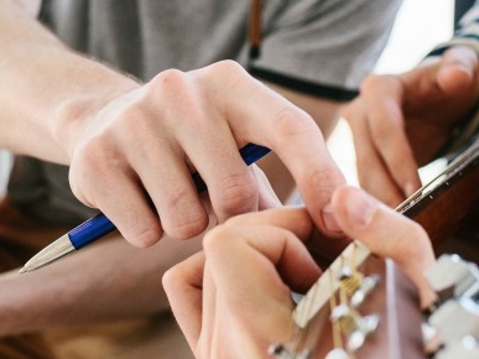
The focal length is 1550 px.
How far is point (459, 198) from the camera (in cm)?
103.4
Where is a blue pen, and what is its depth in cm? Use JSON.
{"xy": [105, 225], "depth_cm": 84.2}
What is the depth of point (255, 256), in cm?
75.4
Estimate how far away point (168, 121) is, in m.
0.81
